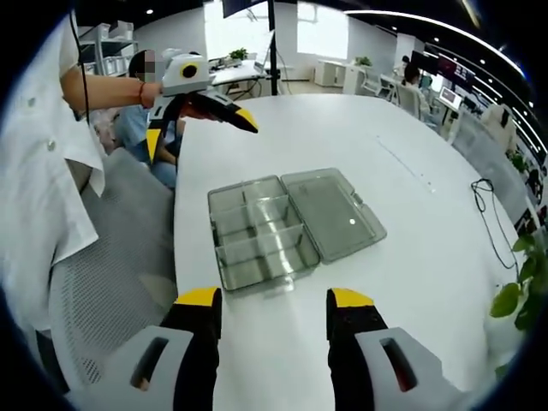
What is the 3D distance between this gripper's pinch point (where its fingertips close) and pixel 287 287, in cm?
10.5

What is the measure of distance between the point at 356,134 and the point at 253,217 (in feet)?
1.430

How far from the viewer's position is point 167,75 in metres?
0.171

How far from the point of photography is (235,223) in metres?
0.265

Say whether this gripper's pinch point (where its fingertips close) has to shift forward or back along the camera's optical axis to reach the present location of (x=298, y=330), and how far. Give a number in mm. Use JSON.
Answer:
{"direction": "forward", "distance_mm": 58}

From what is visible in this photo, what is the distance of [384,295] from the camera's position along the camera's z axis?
201 millimetres

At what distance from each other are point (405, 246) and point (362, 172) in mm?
191

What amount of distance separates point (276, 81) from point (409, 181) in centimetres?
88.0

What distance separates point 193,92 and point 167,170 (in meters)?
0.774

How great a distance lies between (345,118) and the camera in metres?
0.573

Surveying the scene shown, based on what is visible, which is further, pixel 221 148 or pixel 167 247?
pixel 221 148

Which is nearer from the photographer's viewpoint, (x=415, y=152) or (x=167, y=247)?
(x=167, y=247)

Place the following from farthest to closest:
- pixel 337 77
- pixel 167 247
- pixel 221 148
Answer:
pixel 337 77, pixel 221 148, pixel 167 247

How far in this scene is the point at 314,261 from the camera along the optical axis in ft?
0.677

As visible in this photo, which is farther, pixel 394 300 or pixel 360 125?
pixel 360 125

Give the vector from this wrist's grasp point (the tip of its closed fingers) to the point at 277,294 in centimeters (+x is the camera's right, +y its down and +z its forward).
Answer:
(0.0, 4.8, 9.0)

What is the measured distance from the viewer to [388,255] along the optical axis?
0.241 meters

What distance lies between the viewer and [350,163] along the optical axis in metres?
0.390

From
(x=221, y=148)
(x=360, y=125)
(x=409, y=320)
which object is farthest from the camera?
(x=360, y=125)

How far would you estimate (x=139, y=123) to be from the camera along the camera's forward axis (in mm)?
672

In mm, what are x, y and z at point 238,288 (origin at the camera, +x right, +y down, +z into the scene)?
(-38, 83, 176)

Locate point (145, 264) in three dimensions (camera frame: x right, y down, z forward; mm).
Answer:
(-199, 85, 219)

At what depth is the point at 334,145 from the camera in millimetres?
438

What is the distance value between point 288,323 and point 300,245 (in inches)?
4.24

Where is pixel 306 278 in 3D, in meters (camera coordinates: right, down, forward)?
(0.042, 0.093, 0.229)

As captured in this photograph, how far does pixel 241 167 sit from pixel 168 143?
33.14 inches

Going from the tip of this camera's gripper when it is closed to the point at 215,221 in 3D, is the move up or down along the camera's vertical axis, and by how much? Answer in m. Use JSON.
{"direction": "up", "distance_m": 0.045}
